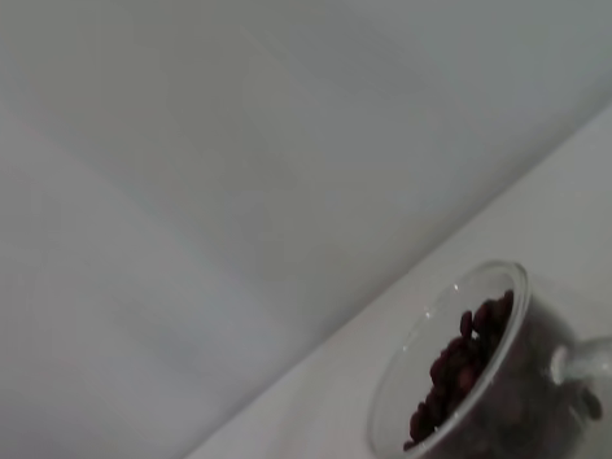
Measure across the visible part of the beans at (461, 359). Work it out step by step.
Real size ≈ 6.5 cm
Endpoints: (408, 449), (500, 295)
Size in the image = √((500 − 408)² + (449 − 295)²) = 179 px
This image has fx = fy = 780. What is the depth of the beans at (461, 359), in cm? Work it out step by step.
Depth = focal length × real size / size in the image = 780 × 6.5 / 179 = 28.3 cm
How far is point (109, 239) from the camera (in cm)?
69.8
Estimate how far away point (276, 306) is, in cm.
70.3
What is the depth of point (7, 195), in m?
0.692
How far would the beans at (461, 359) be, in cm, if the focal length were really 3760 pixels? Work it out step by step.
Depth = focal length × real size / size in the image = 3760 × 6.5 / 179 = 136.5 cm
